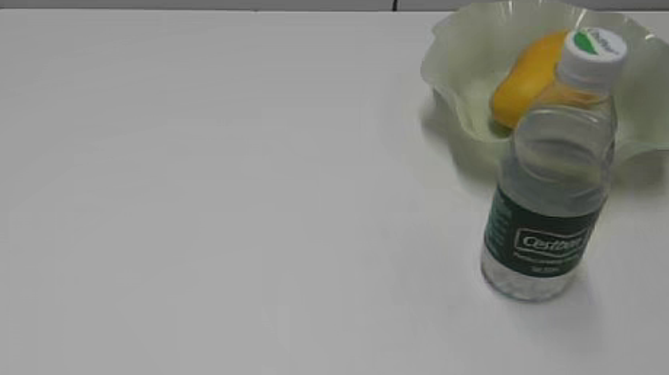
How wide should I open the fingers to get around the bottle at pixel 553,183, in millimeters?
Around 58 mm, I'd say.
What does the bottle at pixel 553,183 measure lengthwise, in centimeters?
About 16.8 cm, I think.
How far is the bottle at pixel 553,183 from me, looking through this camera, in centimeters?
It's about 38.8 cm away.
